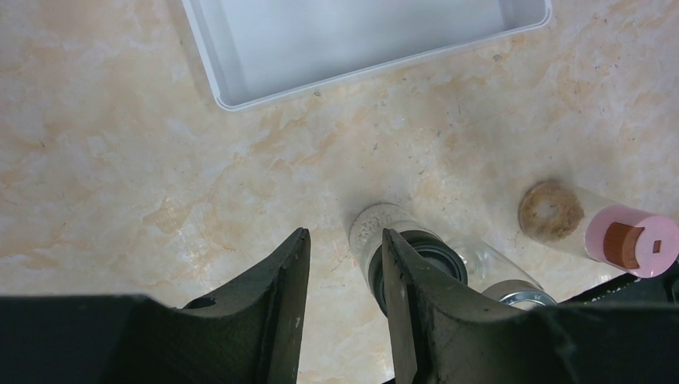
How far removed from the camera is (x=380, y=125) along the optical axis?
31.0 centimetres

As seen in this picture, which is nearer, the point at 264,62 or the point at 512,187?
the point at 264,62

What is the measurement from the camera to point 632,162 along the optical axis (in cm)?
35.0

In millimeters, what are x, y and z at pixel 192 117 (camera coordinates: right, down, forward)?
(-128, -63, 288)

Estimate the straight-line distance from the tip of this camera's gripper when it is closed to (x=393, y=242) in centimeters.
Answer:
3.1

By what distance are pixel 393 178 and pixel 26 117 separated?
30.5 centimetres

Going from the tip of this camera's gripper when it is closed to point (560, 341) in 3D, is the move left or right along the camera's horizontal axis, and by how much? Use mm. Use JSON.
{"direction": "right", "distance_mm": 21}

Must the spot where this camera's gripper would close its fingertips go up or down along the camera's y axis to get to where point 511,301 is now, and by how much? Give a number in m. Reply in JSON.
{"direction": "down", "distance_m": 0.056}

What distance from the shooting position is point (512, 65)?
1.037 feet

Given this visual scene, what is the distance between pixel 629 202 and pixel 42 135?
0.551 meters

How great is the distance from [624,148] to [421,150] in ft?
0.706

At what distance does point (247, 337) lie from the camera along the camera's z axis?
0.176ft

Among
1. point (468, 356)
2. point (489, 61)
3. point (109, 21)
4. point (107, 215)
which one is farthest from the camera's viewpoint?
point (489, 61)

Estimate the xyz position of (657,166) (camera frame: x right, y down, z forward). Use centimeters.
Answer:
(32.5, -2.6, 35.5)

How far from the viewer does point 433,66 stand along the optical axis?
307 millimetres

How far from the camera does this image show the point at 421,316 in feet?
0.246

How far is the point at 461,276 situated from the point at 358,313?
0.490 ft

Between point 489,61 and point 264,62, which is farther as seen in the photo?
point 489,61

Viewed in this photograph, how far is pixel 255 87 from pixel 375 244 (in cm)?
16.2

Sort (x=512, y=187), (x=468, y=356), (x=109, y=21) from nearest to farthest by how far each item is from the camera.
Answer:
1. (x=468, y=356)
2. (x=109, y=21)
3. (x=512, y=187)

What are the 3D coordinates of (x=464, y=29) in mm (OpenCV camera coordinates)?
(105, -143, 302)

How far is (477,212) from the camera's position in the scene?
338 mm

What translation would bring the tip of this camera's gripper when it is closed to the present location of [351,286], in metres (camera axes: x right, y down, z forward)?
(0.006, 0.071, 0.185)

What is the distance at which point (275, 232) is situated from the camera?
315 millimetres

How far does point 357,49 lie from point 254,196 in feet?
0.510

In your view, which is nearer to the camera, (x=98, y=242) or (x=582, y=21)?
(x=98, y=242)

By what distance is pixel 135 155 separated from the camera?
0.942 ft
